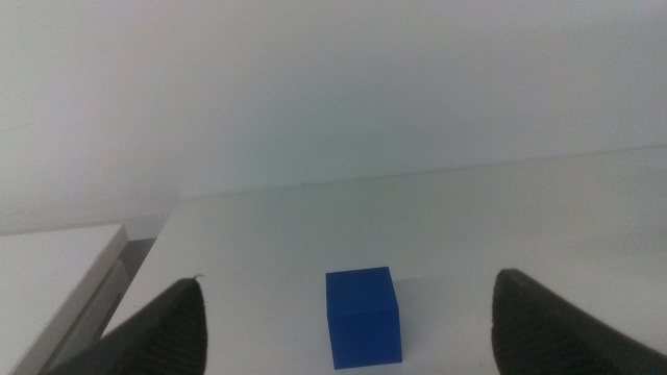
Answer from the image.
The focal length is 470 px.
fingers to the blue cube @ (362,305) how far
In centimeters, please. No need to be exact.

The gap is 21 centimeters.

